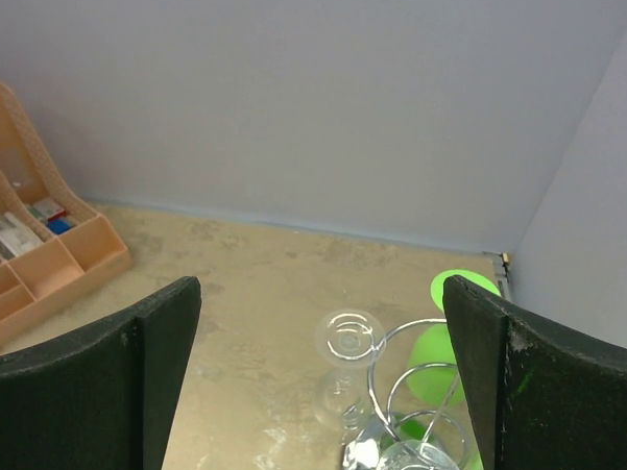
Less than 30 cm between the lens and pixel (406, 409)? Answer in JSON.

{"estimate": false}

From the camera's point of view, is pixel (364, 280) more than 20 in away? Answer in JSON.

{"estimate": true}

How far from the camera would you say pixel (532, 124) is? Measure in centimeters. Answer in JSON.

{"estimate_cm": 66.9}

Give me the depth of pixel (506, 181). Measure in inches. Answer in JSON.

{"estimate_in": 29.3}

